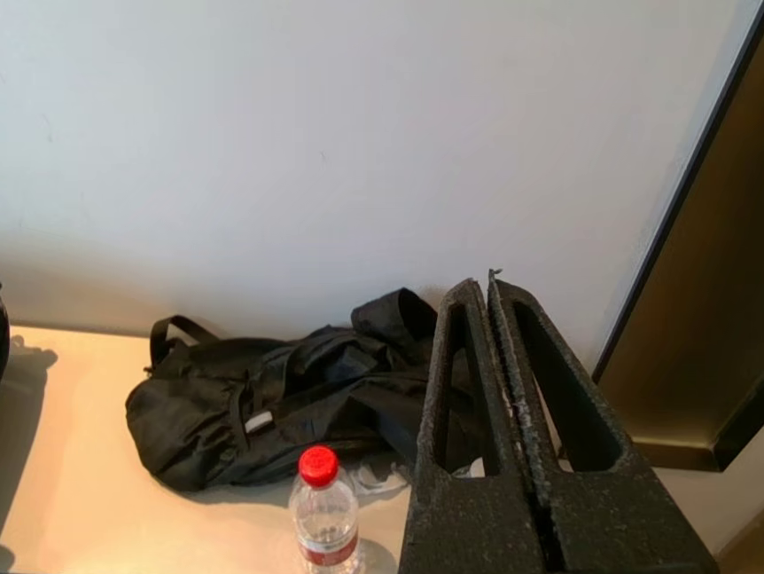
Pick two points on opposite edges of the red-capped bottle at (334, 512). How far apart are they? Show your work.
Physical size ≈ 6.0 cm
Edge pixels: (294, 522), (357, 507)
Size in pixels = √((357 - 294)² + (522 - 507)²) = 65 px
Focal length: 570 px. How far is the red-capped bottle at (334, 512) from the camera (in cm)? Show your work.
Distance from the camera = focal length · physical size / size in pixels = 570 · 6.0 / 65 = 52.6 cm
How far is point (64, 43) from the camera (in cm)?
58.1
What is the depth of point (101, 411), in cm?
79.7
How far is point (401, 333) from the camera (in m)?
0.75
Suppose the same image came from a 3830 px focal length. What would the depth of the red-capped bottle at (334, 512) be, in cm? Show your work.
Distance from the camera = focal length · physical size / size in pixels = 3830 · 6.0 / 65 = 353.5 cm
